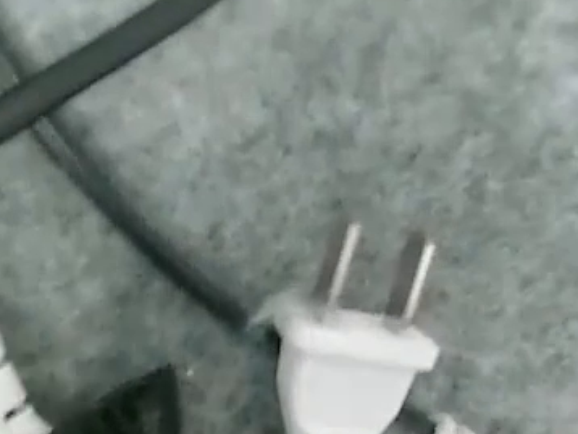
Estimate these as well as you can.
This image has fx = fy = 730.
What's the range from the camera to the two-prong plug at column 347, row 370?
Answer: 110 mm.
What distance is there between the two-prong plug at column 347, row 370 and the surface at column 417, row 239?
Answer: 27 mm.
How far apart, point to point, are the surface at column 189, row 402 and the surface at column 406, row 68?
Answer: 63 mm.
If I'm looking through this camera, how far away is the surface at column 406, row 68?
Answer: 118 mm.
